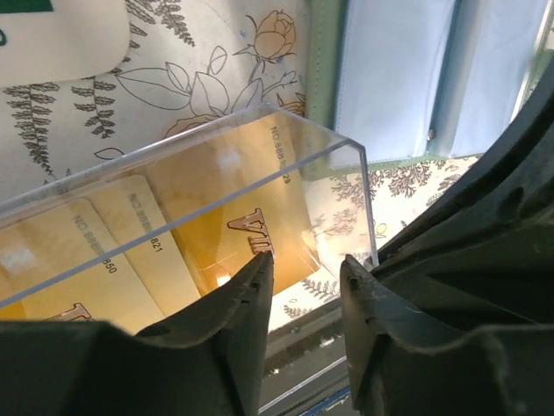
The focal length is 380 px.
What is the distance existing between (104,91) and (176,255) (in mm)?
64

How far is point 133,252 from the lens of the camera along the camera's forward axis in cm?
14.5

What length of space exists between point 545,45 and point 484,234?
0.636ft

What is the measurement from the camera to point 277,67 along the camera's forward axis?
15.6cm

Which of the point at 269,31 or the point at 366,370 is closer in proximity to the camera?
the point at 366,370

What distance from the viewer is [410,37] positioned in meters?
0.17

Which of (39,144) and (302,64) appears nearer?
(39,144)

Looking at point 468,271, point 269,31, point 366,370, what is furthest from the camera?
point 269,31

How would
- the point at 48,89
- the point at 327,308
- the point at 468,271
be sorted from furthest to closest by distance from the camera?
the point at 327,308 > the point at 48,89 > the point at 468,271

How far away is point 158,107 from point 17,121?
0.04 meters

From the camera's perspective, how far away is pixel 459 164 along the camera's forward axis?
0.23 m

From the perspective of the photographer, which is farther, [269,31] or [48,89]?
[269,31]

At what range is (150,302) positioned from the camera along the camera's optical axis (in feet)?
0.51

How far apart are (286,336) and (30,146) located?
16.4 cm

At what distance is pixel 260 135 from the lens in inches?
6.20

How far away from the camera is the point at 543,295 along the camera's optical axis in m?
0.10

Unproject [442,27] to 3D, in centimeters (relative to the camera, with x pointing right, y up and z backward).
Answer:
(8.0, 8.7, -17.5)

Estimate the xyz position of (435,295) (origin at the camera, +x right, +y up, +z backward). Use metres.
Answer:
(0.051, -0.028, -0.118)

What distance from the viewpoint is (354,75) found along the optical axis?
0.549ft

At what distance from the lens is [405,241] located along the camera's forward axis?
129 millimetres

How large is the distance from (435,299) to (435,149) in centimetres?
11.4

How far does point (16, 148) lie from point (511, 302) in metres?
0.16

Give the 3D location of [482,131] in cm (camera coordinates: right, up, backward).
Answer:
(11.8, 4.4, -20.7)
